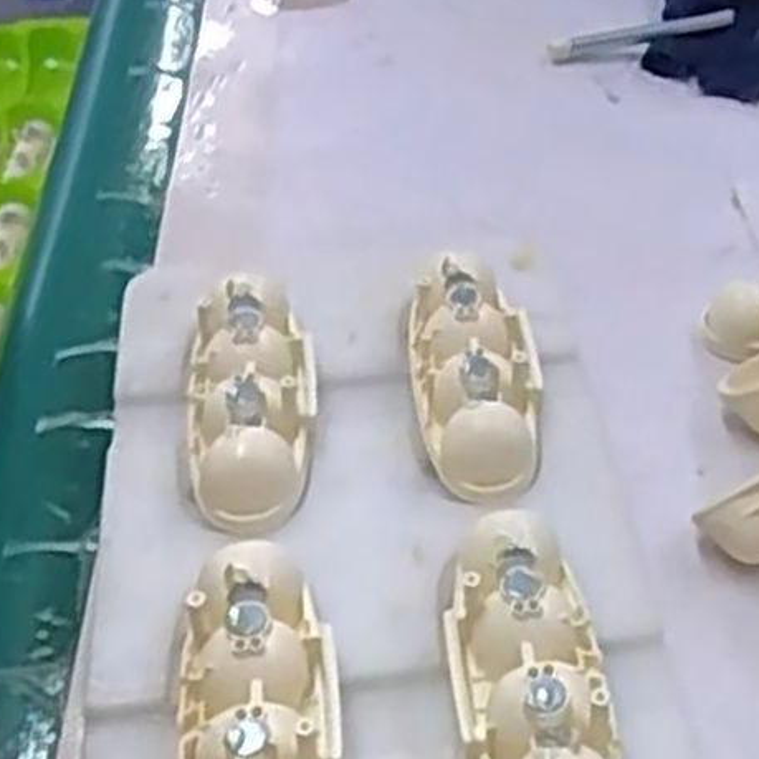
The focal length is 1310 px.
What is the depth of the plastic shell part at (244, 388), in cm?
26.3
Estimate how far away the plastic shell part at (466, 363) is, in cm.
27.1
